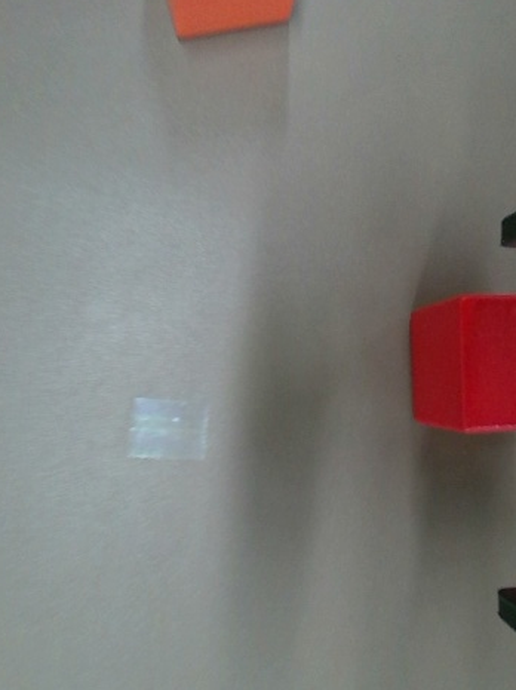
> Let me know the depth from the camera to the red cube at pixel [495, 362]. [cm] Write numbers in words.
Twenty centimetres.
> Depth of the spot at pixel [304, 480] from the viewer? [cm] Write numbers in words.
Twenty-three centimetres.
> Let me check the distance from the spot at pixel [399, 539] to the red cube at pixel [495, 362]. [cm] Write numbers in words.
Nine centimetres.
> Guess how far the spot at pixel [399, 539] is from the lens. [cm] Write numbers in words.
Twenty-three centimetres.
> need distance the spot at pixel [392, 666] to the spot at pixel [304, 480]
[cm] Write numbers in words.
Nine centimetres.
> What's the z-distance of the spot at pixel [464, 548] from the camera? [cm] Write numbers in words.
Twenty-three centimetres.
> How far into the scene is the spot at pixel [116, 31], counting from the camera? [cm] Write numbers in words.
Twenty-three centimetres.
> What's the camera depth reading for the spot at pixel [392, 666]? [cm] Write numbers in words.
Twenty-three centimetres.
